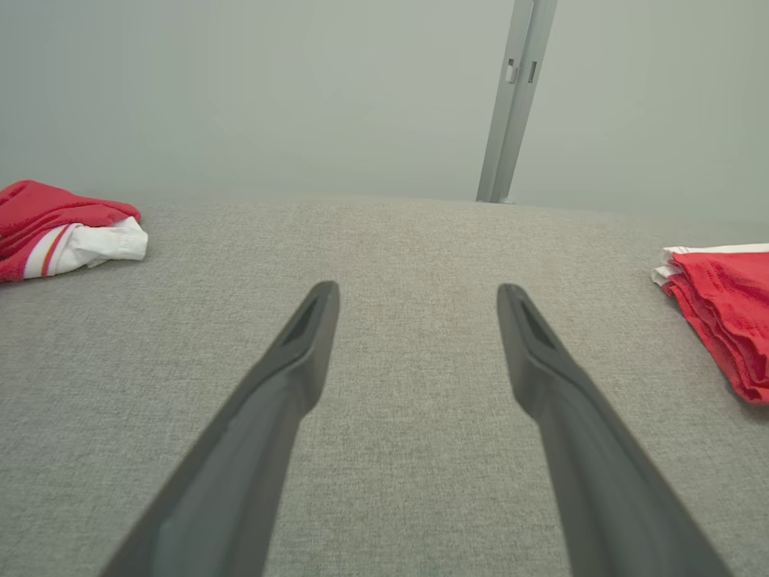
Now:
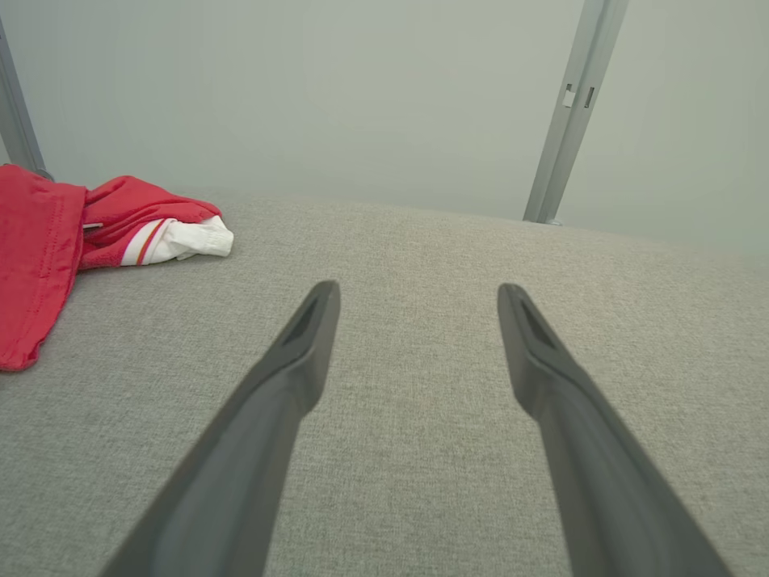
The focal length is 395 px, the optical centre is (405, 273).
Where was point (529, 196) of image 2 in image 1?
[480, 176]
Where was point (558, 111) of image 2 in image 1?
[502, 88]
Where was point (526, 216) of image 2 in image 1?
[479, 196]
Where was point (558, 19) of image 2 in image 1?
out of view
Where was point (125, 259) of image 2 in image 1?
[28, 272]
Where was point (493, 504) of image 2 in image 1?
[419, 500]
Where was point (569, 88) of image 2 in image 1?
[512, 63]
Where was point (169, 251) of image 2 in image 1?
[76, 259]
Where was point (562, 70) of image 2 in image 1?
[503, 46]
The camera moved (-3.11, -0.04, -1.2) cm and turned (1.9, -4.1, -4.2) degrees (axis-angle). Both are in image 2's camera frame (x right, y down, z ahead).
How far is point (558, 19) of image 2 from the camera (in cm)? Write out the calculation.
In image 1: out of view, so can't triangulate
Depth by eye ≈ 62.8 cm
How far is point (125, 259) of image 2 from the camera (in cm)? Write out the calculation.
In image 1: (28, 272)
Lens distortion: too large to triangulate
Depth by eye ≈ 29.7 cm
